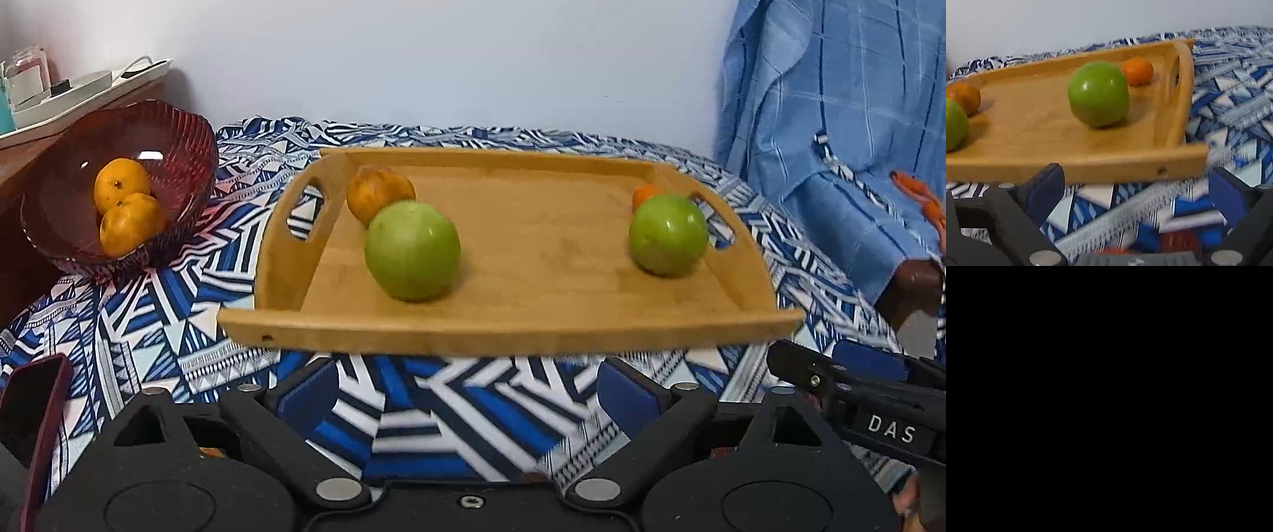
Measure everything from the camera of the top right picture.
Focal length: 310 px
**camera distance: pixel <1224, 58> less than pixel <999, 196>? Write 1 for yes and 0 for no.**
0

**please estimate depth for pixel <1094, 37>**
Its depth is about 69.7 cm.

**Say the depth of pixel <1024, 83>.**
The depth is 44.4 cm.

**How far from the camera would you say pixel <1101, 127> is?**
Around 28.8 cm.

